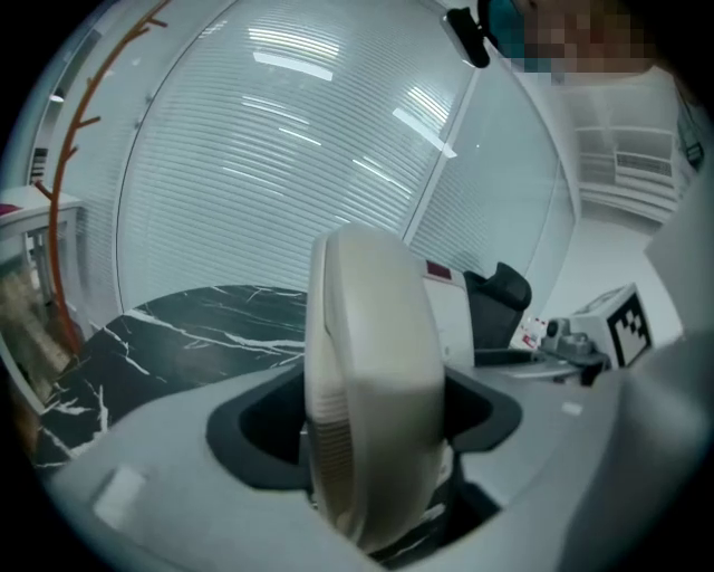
Given the surface at (x=320, y=161) and the surface at (x=264, y=273), return the one closer to the camera.
Answer: The surface at (x=320, y=161), by the look of it.
How far apart are the surface at (x=273, y=326) and the surface at (x=297, y=340) in real space, point to point, in millimetres?
Answer: That's roughly 59mm.
In this photo, does the surface at (x=297, y=340) lie less than 700mm from the point the shot was taken from?
Answer: Yes.
Who is nearer to the camera, the surface at (x=263, y=270) or the surface at (x=276, y=352)?
Answer: the surface at (x=276, y=352)
Of the two, the surface at (x=273, y=326) and the surface at (x=442, y=227), which is closest to the camera?
Answer: The surface at (x=273, y=326) sits closer.
How far is the surface at (x=276, y=352) to the surface at (x=320, y=161), in millimetres?
Answer: About 531mm, straight-line.
